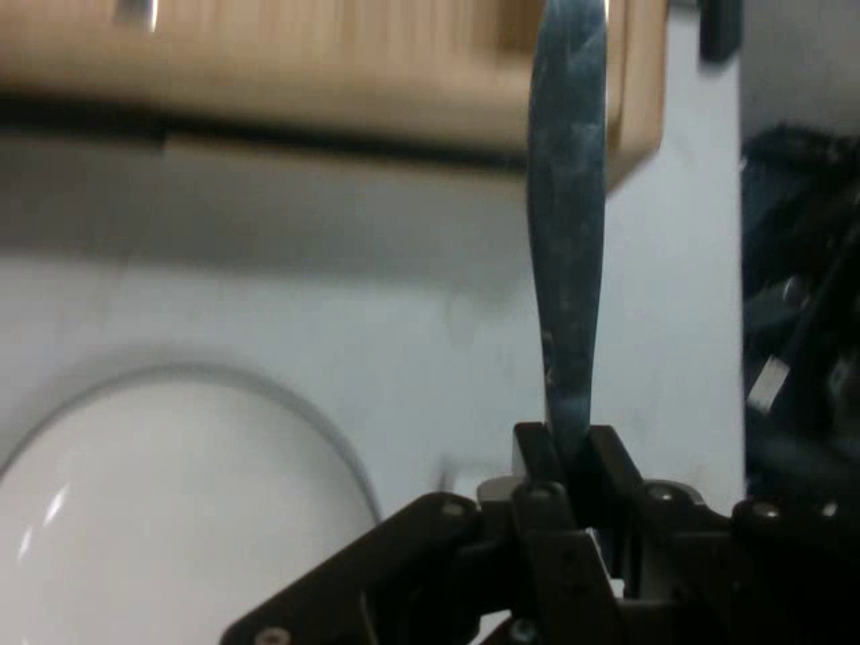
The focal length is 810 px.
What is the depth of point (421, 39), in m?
0.437
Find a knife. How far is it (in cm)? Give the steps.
Location: (567, 229)
Endpoints: (528, 233), (604, 233)
Apparent size = 604 - 528 = 76 px
True size ~ 1.5 cm
Distance = focal length * true size / apparent size = 810 * 1.5 / 76 = 16.0 cm
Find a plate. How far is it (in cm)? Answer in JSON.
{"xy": [161, 524], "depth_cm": 37.1}
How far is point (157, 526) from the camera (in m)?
0.371
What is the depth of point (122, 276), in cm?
39.6
